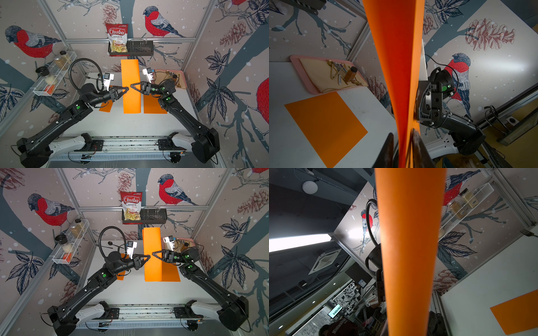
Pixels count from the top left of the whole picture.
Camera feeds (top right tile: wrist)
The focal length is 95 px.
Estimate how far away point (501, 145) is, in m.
0.626
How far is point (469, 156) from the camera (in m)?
0.708
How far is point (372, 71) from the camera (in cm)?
81.2
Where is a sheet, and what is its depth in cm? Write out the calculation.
Pixel: (327, 124)
Edge pixels: (311, 97), (348, 151)
Size in pixels = √((348 - 311)² + (151 - 97)²) = 65 px
Physical size ≈ 29.2 cm
Distance = focal length × physical size / size in pixels = 95 × 29.2 / 65 = 42.7 cm
